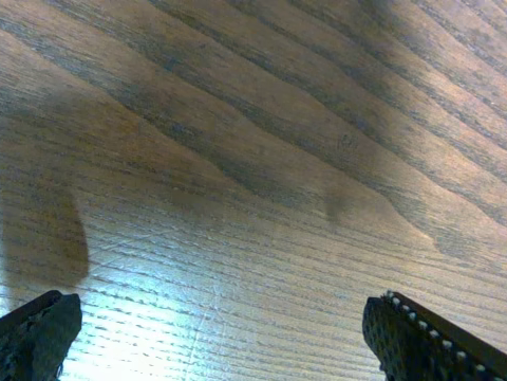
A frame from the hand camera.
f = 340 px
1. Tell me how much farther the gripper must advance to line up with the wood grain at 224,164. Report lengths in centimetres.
Around 3.1 centimetres forward.
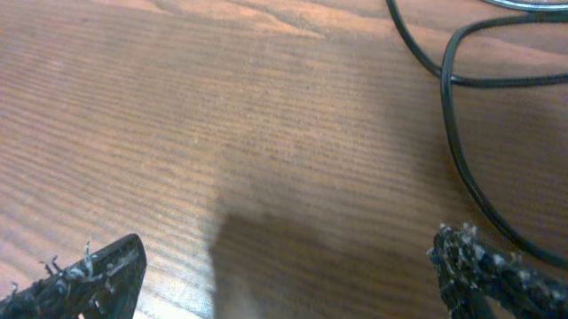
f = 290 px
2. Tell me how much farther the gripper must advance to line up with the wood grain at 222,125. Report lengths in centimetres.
Around 7.1 centimetres forward.
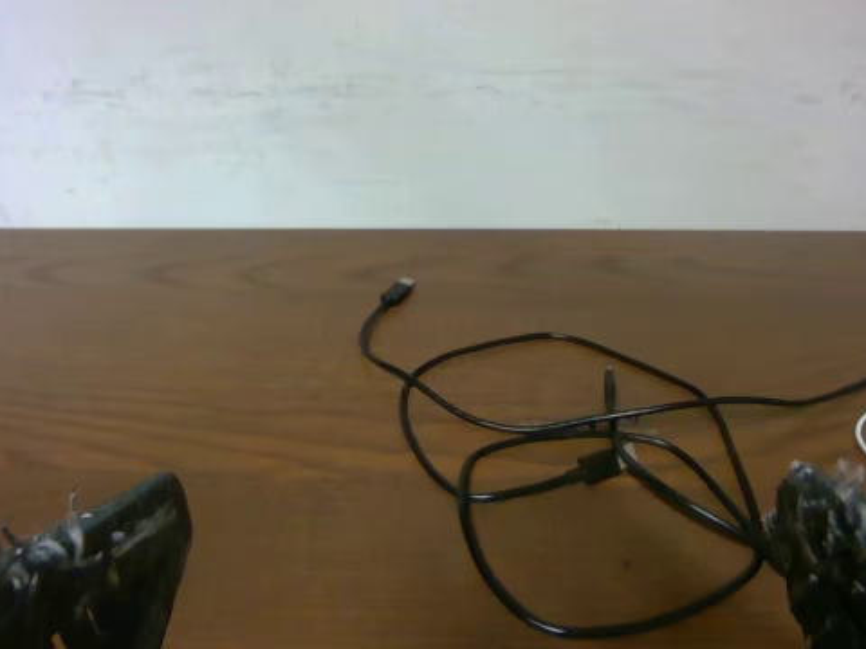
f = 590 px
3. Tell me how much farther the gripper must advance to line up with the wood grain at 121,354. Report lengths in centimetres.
Around 30.8 centimetres forward.
